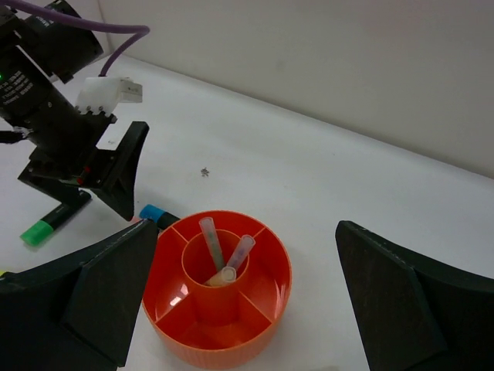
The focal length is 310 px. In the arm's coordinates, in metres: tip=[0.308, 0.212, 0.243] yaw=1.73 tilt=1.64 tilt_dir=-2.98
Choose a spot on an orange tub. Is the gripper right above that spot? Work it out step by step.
Orange tub: pixel (217, 328)
Going straight down, the gripper lands at: (237, 365)
Error right in the picture ≈ -0.024 m
Error up in the picture ≈ 0.029 m
Picture right, in the arm's axes = (cos(yaw), sin(yaw)) = (cos(1.73), sin(1.73)) = (-0.159, 0.987)
Picture up, in the arm's axes = (-sin(yaw), cos(yaw)) = (-0.987, -0.159)
Move = error right * picture right + error up * picture up = -0.024 * (-0.159, 0.987) + 0.029 * (-0.987, -0.159) = (-0.025, -0.028) m
Goal = tip + move = (0.308, 0.212) + (-0.025, -0.028) = (0.283, 0.184) m
Distance to move = sqrt((-0.025)^2 + (-0.028)^2) = 0.038 m
Lined up (within 0.02 m)? 0.038 >= 0.02, so no
